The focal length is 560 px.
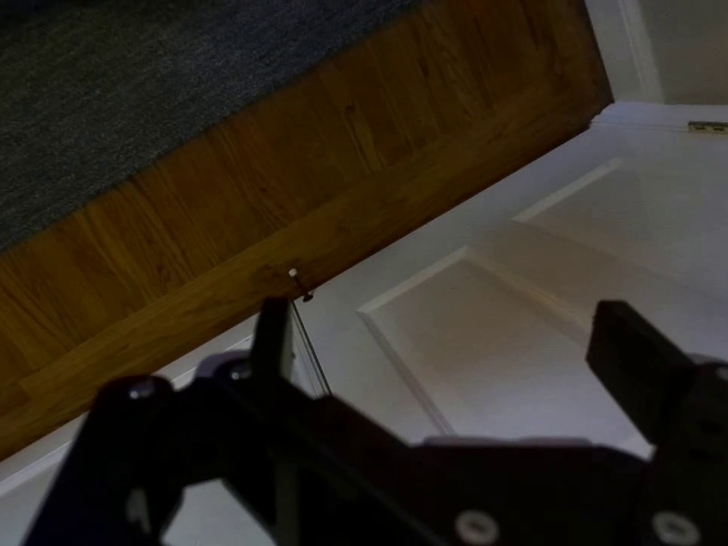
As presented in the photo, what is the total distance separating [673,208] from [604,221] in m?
0.103

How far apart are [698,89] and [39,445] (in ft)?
5.174

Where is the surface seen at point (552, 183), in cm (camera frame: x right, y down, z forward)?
(39.5, -18.7, 118.7)

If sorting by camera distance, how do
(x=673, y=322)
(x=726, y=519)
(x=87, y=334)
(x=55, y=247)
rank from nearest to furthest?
(x=726, y=519) < (x=673, y=322) < (x=55, y=247) < (x=87, y=334)

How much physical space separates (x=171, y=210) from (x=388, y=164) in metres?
0.487

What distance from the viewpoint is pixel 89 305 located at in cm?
116.4

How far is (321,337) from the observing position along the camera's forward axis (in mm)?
1051

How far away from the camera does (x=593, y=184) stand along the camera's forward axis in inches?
43.07

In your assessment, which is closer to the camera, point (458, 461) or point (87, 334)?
point (458, 461)

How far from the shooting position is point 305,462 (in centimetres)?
8.9

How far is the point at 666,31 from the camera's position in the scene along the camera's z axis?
1.147 meters

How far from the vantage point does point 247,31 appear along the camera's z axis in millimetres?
1090

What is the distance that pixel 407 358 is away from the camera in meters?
0.863

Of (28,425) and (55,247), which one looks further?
(28,425)

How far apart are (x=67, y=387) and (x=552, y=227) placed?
3.498 feet

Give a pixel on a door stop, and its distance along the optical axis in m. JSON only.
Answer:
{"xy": [305, 292], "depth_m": 1.262}

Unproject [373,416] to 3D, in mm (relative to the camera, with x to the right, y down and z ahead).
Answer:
(13, 201, 777)

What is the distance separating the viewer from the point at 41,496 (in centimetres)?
101.6
